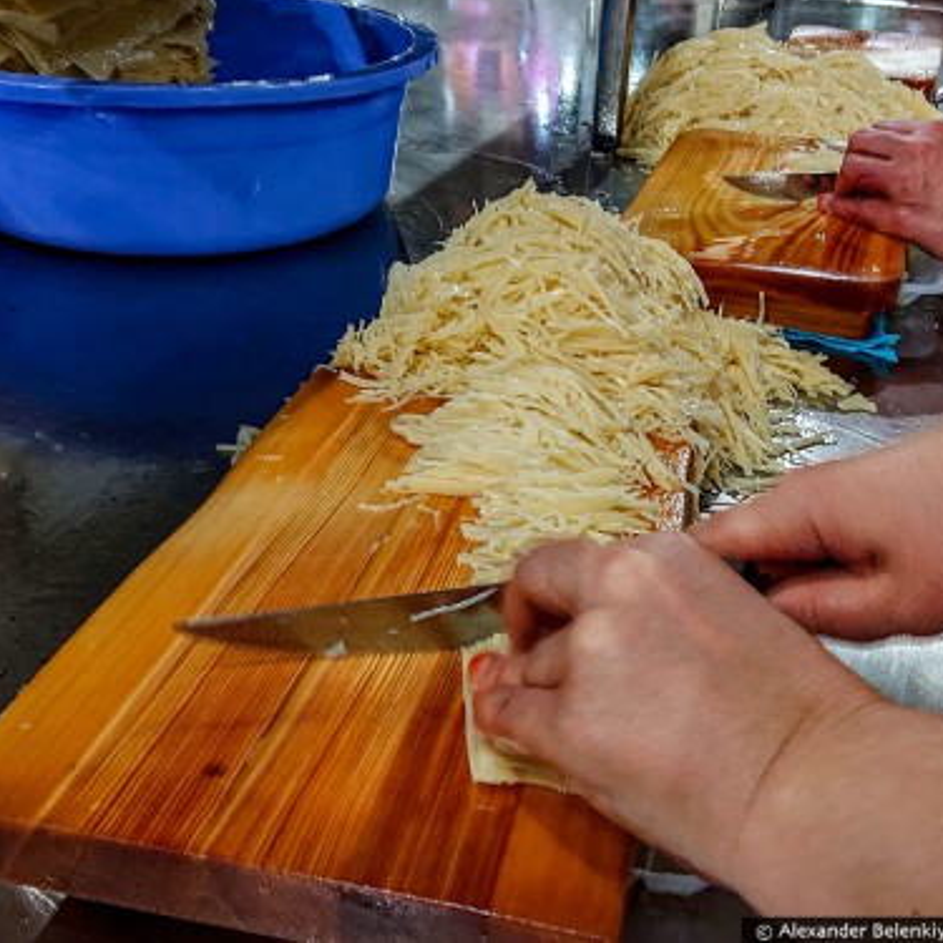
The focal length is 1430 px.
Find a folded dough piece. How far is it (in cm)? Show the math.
Pixel: (486, 748)
Edges: (466, 647), (514, 783)
Span in the image = √((514 - 466)² + (783 - 647)²) = 144 px
Real span ≈ 5.6 cm
Depth = focal length × real span / span in the image = 1430 × 5.6 / 144 = 55.6 cm
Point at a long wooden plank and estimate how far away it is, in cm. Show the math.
Pixel: (765, 240)
Edges: (655, 169), (881, 310)
Span in the image = √((881 - 655)² + (310 - 169)²) = 266 px
Real span ≈ 17.5 cm
Depth = focal length × real span / span in the image = 1430 × 17.5 / 266 = 94.1 cm
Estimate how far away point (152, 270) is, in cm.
95.3
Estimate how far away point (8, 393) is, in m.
0.81
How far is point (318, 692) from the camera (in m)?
0.59
